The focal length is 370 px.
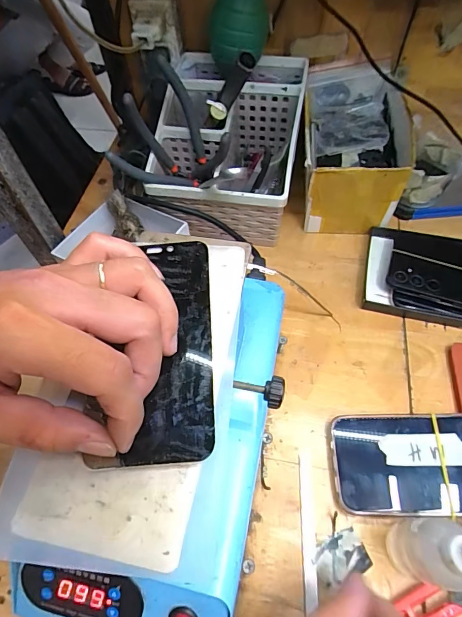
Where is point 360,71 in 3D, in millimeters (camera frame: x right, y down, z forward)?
(146, -265, 415)

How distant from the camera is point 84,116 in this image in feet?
5.524

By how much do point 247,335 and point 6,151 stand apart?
0.832 feet

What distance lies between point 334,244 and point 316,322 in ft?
0.342

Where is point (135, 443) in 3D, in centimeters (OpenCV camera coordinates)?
(-4.8, 6.8, 18.6)

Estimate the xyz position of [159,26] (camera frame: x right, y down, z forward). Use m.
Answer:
(-0.076, -0.298, 0.390)

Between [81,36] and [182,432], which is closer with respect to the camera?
[182,432]

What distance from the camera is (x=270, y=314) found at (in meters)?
0.291

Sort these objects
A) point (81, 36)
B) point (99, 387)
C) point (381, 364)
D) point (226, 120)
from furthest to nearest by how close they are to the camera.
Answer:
point (81, 36)
point (226, 120)
point (381, 364)
point (99, 387)

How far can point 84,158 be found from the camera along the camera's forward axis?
1.287 meters

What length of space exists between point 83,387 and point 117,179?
35.8cm

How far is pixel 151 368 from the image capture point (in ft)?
0.600

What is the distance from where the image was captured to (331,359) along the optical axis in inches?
13.75

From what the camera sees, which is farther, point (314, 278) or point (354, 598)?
point (314, 278)

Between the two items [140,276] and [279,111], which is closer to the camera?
[140,276]

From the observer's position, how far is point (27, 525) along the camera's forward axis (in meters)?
0.170

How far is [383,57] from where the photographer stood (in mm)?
394

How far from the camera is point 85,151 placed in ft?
4.248

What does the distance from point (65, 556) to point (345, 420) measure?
22.2 centimetres

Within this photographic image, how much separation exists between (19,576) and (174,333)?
181 millimetres

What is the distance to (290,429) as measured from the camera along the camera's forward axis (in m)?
0.319

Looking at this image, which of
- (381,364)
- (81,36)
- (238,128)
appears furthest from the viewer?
(81,36)

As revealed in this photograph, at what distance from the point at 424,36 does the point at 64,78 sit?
196.9 cm
